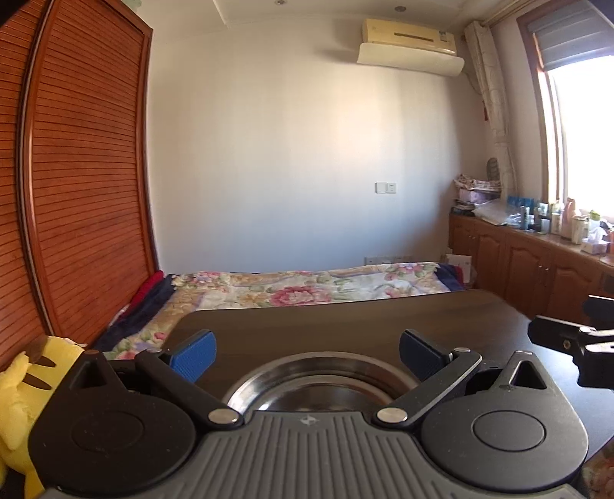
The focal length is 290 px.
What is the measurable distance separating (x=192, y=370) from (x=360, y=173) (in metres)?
2.171

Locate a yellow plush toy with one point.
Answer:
(23, 384)

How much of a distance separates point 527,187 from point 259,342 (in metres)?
2.138

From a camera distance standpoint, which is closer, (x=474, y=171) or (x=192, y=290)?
(x=192, y=290)

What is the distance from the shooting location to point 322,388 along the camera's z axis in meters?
0.255

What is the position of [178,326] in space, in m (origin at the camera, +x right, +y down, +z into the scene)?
(-0.248, 0.114, 0.492)

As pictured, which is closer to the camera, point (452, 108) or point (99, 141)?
point (99, 141)

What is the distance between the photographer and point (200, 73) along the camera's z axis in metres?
1.797

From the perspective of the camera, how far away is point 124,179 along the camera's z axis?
0.973 metres

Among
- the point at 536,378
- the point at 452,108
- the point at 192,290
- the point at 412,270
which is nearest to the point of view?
the point at 536,378

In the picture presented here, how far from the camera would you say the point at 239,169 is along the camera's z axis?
204.8 cm

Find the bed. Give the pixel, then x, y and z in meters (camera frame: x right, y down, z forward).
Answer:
[299, 286], at (-0.048, 0.096, 1.367)

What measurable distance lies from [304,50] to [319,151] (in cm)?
87.8

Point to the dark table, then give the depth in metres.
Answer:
(345, 318), 0.511 metres

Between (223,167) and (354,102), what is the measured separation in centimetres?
114.1

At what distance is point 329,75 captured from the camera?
1.861 meters

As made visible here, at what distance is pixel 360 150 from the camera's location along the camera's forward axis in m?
2.047

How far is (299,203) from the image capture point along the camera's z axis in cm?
214.7

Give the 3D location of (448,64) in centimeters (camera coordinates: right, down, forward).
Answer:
(111.1, -161.9, 166.1)

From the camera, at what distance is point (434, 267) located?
4.723ft

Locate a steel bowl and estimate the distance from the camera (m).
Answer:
(320, 388), 0.255 m
